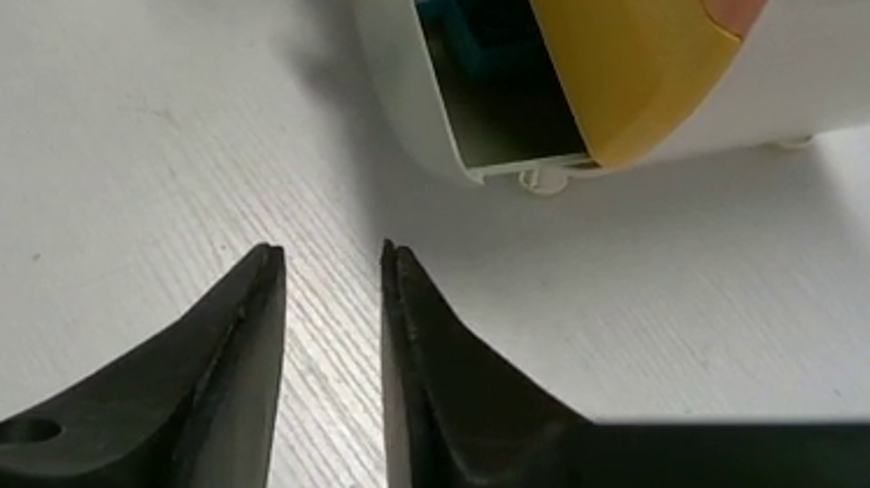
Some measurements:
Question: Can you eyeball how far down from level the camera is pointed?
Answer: 66 degrees

